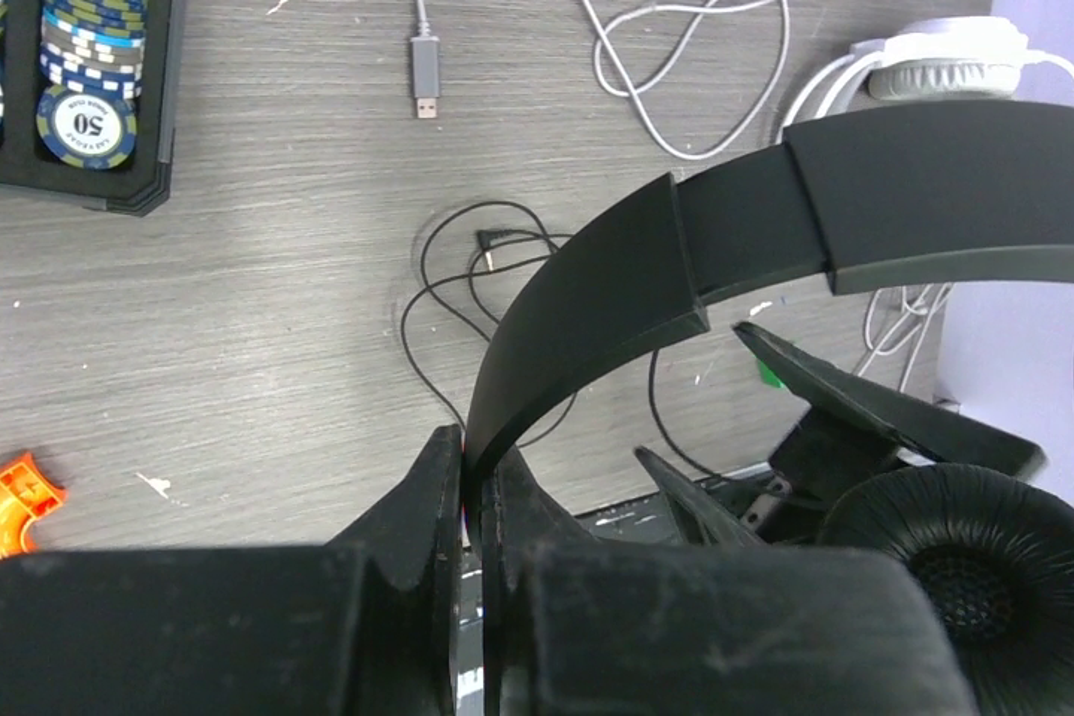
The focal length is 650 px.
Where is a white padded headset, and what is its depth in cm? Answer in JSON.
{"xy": [952, 58], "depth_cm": 49.1}
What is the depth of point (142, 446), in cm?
38.2
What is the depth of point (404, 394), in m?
0.447
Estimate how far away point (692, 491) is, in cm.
28.5
